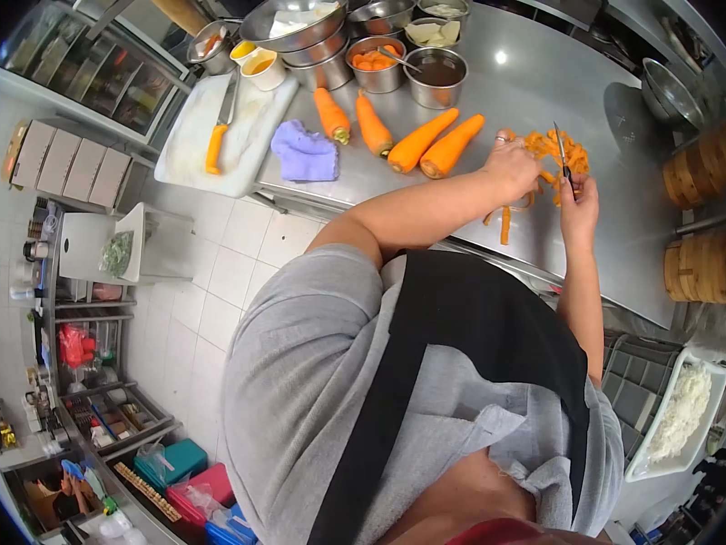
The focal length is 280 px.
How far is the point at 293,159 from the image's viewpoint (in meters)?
0.498

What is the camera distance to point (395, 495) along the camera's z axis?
0.335 ft

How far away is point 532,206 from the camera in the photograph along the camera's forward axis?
0.441 metres

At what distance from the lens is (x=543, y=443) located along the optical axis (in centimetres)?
14.1

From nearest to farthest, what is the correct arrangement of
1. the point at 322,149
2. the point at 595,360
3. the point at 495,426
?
the point at 495,426 → the point at 595,360 → the point at 322,149

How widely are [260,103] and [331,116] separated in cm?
22.0

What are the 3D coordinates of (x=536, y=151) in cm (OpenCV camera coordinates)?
(34.3, -24.1, 43.4)

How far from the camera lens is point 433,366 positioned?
0.168 meters

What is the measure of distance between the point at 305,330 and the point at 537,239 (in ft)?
1.519

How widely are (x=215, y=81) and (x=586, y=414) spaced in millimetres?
1033

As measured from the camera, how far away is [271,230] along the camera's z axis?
1449 mm

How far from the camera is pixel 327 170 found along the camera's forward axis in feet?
1.655

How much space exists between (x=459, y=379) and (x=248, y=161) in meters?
0.581

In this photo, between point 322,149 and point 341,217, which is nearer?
point 341,217

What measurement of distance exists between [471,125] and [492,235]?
21.3 centimetres

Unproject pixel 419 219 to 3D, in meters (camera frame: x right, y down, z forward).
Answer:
(0.066, -0.062, 0.318)

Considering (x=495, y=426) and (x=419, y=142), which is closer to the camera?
(x=495, y=426)

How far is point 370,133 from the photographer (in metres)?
0.467

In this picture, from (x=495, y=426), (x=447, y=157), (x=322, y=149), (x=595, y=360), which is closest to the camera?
(x=495, y=426)

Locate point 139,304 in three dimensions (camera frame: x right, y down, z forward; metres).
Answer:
(-1.827, 0.255, 1.724)

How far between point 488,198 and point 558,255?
22.6 centimetres

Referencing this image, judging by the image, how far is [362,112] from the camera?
0.483m

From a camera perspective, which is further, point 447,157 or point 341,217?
point 447,157
